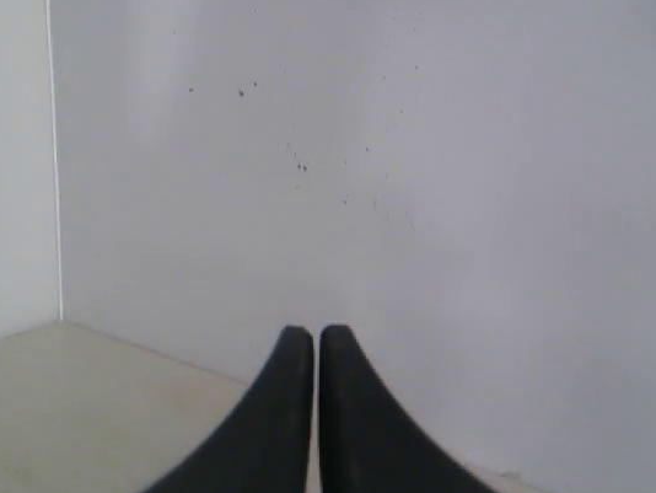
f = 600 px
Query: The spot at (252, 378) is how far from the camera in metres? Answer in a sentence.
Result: I'd estimate 0.837 meters.
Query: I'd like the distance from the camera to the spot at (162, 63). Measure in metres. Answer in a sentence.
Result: That's 0.794 meters.
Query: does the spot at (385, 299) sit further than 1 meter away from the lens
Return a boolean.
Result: False
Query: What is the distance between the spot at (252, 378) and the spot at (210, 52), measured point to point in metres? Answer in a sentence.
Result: My estimate is 0.434 meters.
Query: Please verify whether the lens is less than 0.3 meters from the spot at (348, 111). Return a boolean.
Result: False
